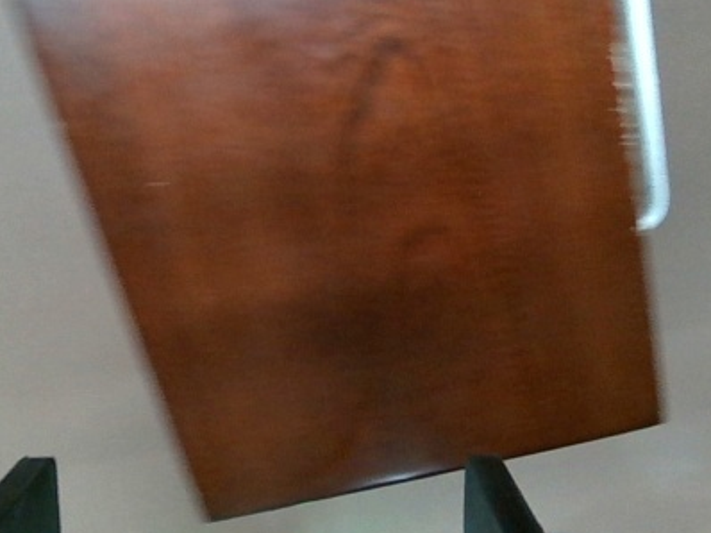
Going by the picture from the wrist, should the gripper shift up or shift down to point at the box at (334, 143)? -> up
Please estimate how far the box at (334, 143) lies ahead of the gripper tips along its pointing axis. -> 16.3 centimetres
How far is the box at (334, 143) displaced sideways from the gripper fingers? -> right: 2.3 centimetres
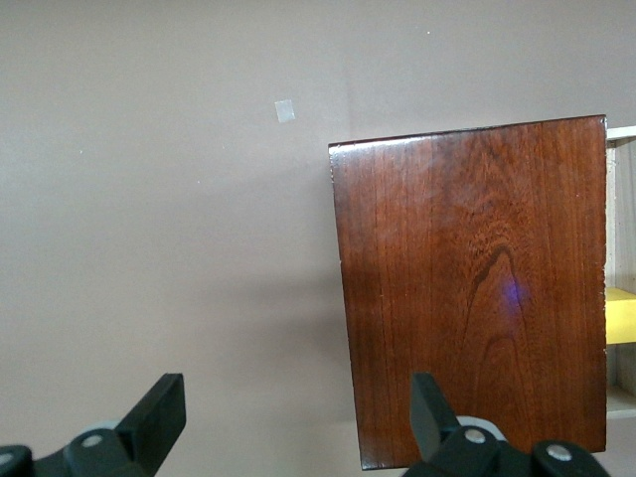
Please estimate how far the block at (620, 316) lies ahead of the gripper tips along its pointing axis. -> 23.8 centimetres
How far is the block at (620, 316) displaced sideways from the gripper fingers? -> right: 32.7 centimetres
